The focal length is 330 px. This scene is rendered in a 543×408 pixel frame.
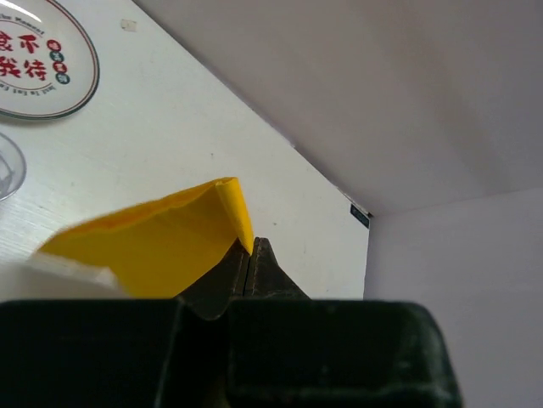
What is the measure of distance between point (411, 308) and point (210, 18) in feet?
2.213

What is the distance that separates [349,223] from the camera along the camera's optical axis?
3.131 feet

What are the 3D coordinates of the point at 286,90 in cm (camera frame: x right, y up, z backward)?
(4.5, 24.8, -70.9)

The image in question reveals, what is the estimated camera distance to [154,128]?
1.876 feet

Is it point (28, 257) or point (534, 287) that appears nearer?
point (28, 257)

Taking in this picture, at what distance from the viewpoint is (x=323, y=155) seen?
0.879m

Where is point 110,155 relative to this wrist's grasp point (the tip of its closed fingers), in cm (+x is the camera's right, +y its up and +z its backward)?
(-23.2, 9.6, -36.1)

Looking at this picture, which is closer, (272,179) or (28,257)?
(28,257)

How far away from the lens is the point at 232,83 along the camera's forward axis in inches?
28.46

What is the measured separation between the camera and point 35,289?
1.352 ft

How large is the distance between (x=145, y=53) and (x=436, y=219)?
849mm

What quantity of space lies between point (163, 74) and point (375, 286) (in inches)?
31.33

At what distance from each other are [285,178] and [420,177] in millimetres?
367

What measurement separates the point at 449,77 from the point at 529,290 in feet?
1.645

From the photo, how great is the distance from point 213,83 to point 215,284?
0.667 metres

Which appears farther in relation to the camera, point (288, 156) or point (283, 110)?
point (288, 156)

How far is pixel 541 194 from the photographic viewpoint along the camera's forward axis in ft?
2.605

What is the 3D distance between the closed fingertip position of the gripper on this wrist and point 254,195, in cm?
55.8

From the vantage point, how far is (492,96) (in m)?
0.615

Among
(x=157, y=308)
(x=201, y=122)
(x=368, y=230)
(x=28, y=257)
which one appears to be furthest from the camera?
(x=368, y=230)

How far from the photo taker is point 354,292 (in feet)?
2.969

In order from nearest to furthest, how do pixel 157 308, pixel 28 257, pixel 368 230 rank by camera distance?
pixel 157 308
pixel 28 257
pixel 368 230

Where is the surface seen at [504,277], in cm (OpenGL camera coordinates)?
(55.9, -16.4, -76.9)

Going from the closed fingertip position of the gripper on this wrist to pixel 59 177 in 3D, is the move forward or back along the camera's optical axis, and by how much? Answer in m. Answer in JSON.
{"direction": "forward", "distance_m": 0.306}

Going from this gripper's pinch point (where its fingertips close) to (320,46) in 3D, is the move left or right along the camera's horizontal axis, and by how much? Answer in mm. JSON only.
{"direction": "right", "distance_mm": 105}

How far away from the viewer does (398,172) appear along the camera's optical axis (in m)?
0.874

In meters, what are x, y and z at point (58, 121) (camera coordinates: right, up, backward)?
(-0.293, 0.122, -0.468)
